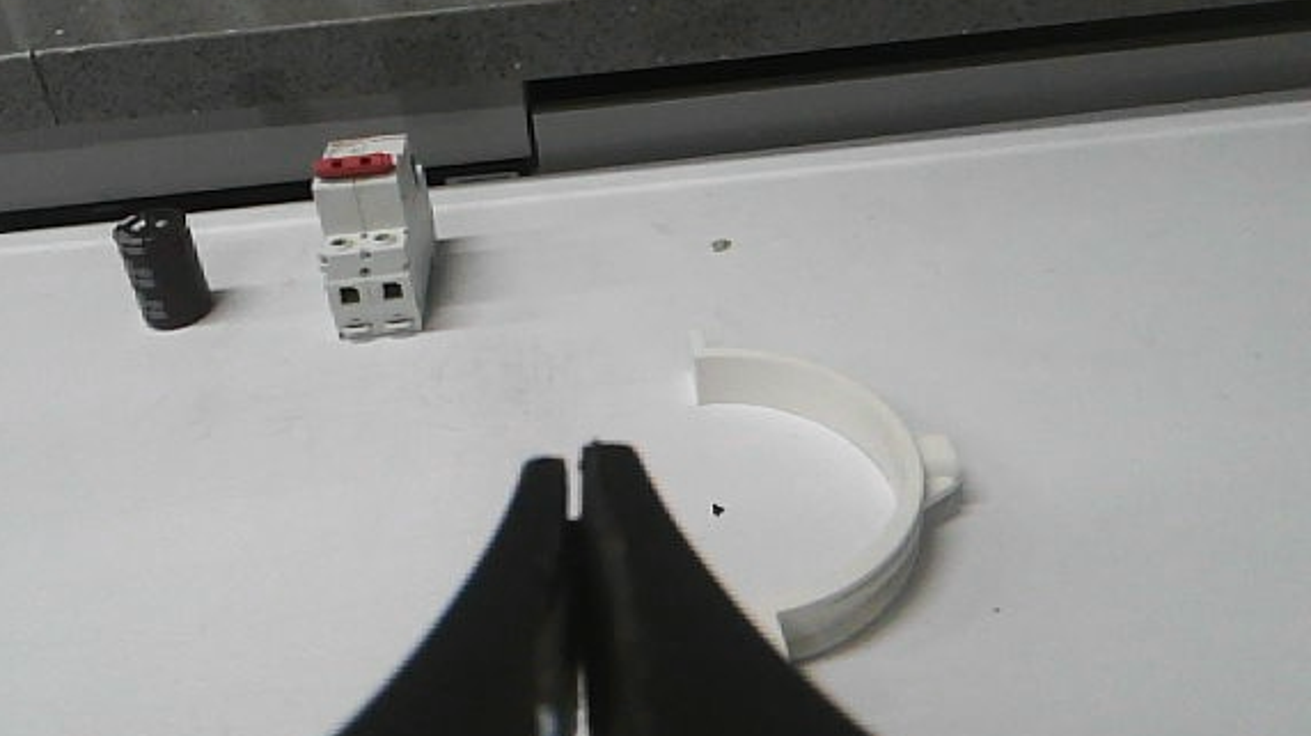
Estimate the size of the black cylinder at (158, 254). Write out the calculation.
True span: about 5.3 cm
Opposite edges: (144, 211), (182, 326)
Apparent span = sqrt((182 - 144)^2 + (326 - 211)^2) = 121 px
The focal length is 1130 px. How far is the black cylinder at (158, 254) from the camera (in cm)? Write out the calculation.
Depth = focal length * true span / apparent span = 1130 * 5.3 / 121 = 49.5 cm
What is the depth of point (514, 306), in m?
0.483
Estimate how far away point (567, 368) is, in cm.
44.1
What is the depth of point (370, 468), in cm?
40.2
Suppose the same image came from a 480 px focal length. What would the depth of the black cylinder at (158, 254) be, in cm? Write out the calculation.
Depth = focal length * true span / apparent span = 480 * 5.3 / 121 = 21.0 cm
